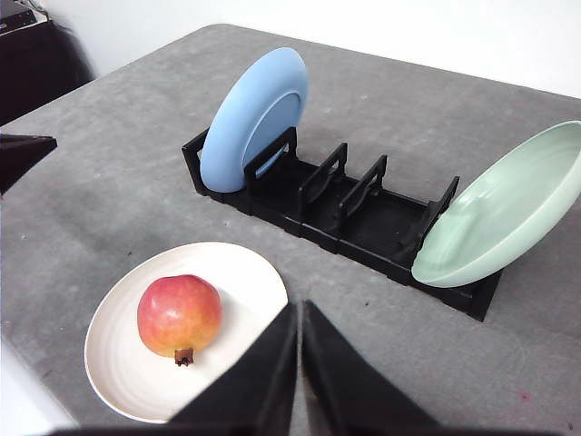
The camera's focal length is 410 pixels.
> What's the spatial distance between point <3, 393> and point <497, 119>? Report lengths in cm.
Approximately 72.7 centimetres.
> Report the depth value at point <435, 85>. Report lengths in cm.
Approximately 74.0 centimetres.
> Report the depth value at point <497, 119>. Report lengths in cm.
Approximately 64.9 centimetres.
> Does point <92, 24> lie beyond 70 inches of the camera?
No.
